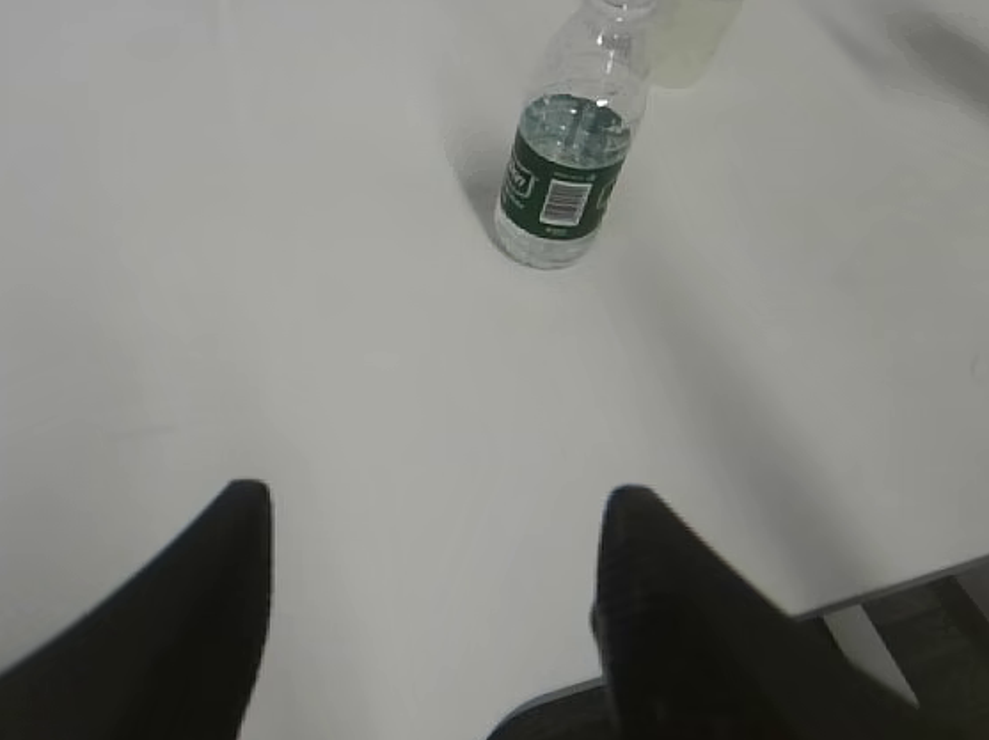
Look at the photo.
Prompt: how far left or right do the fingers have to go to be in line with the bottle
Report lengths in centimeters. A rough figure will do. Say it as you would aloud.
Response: Six centimetres right.

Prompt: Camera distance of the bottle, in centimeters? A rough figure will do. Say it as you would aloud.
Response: Thirty-nine centimetres.

